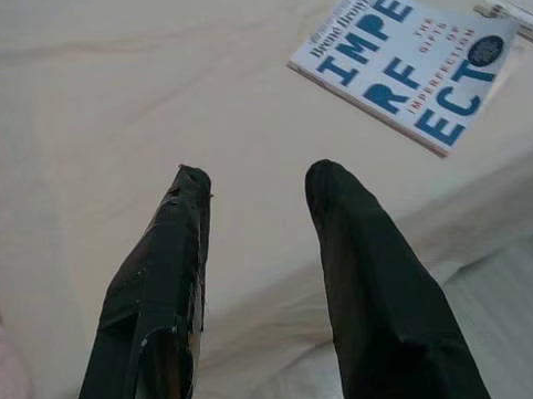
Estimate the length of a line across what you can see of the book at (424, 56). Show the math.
Real size ~ 18.7 cm
Edge pixels: (338, 6), (488, 94)
Size in the image = sqrt((488 - 338)**2 + (94 - 6)**2) = 174 px
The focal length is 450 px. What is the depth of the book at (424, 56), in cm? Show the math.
Distance = focal length * real size / size in the image = 450 * 18.7 / 174 = 48.4 cm
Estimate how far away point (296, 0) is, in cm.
57.6
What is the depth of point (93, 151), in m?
0.48
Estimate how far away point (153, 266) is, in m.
0.07
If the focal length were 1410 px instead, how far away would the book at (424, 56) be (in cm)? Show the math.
Distance = focal length * real size / size in the image = 1410 * 18.7 / 174 = 151.5 cm
